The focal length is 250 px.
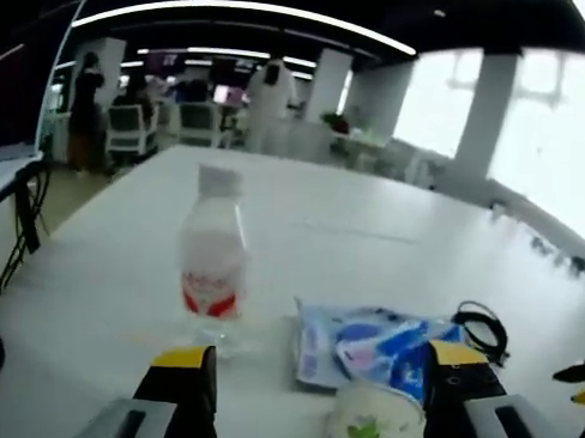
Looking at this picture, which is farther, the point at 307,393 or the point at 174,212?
the point at 174,212

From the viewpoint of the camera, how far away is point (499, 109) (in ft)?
6.537

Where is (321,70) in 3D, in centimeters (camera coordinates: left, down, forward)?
(-58.4, -333.7, 495.5)

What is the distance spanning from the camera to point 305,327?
0.794ft

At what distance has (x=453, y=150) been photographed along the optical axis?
277.9 cm

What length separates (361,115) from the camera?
5.400m

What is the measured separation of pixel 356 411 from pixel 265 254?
28.2 centimetres

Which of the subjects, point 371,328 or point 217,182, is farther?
point 371,328

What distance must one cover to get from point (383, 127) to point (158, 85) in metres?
4.008

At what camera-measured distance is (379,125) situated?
15.474 feet

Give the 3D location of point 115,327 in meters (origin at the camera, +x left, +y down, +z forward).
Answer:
(0.191, 0.109, 0.204)

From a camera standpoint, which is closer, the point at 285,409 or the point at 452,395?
the point at 452,395

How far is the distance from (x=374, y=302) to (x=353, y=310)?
0.183ft

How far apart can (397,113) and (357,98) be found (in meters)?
1.745

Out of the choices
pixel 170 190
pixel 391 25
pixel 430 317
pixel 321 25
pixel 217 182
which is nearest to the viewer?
pixel 217 182

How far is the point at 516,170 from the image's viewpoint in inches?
71.82

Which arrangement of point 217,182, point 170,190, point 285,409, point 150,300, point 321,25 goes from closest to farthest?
point 217,182
point 285,409
point 150,300
point 170,190
point 321,25

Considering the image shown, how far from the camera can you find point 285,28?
155.88 inches

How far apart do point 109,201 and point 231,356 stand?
1.444ft

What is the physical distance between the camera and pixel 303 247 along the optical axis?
43.3 centimetres

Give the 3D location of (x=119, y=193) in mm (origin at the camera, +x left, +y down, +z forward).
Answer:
(398, -66, 483)

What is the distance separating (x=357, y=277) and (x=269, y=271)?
0.139 m

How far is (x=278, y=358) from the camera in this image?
22.5cm
